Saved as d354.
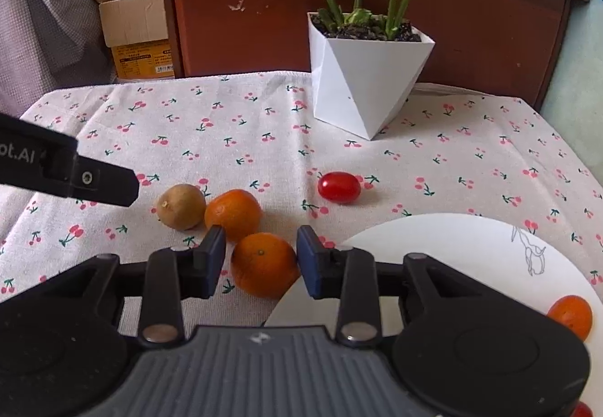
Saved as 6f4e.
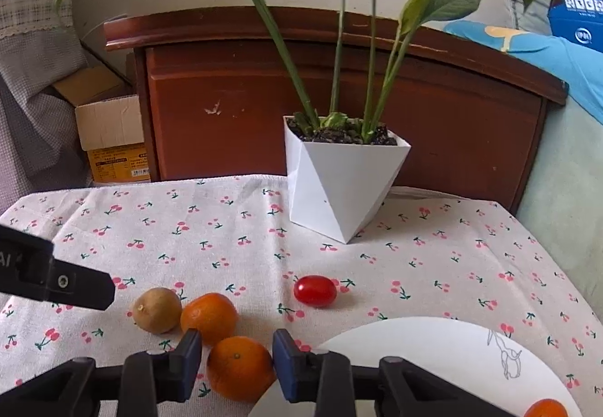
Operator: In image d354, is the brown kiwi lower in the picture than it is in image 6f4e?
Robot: no
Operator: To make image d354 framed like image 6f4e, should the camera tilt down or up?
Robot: up
